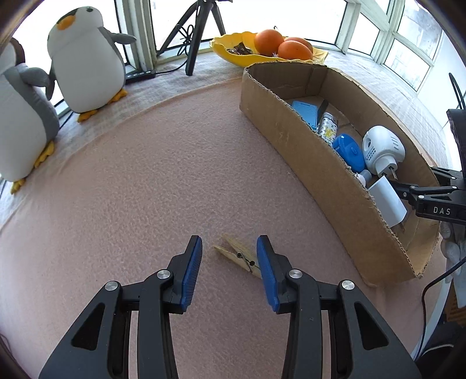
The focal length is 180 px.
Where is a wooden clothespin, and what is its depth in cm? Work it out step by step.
Pixel: (243, 257)
Edges: (236, 263), (247, 247)
Apparent size = sqrt((247 - 236)**2 + (263 - 247)**2) = 19 px
Real size ~ 1.5 cm
Depth = focal length * real size / apparent size = 180 * 1.5 / 19 = 14.2 cm
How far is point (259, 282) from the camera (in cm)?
12.5
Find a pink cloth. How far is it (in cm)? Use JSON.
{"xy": [186, 167], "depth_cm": 17.1}
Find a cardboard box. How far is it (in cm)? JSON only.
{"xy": [351, 216], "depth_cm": 11.1}
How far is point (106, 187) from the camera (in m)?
0.158
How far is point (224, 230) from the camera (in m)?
0.144
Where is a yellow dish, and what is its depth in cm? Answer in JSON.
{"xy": [220, 49], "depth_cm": 22.1}
